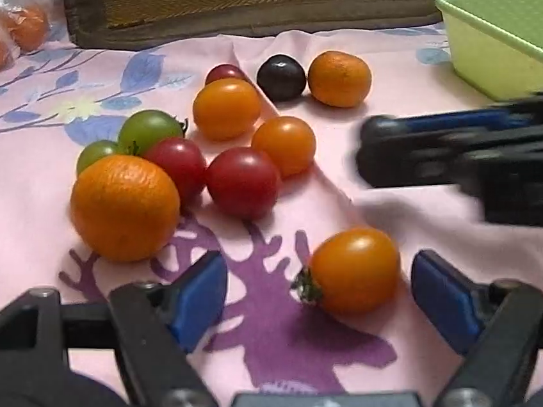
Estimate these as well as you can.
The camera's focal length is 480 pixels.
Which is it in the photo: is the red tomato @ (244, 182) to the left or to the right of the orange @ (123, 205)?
right
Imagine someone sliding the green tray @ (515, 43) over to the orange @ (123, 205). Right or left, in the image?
left
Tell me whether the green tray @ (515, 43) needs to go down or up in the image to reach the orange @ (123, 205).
down
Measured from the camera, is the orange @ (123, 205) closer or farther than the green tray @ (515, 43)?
closer
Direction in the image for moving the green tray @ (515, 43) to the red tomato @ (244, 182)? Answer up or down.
down
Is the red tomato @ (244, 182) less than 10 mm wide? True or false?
false
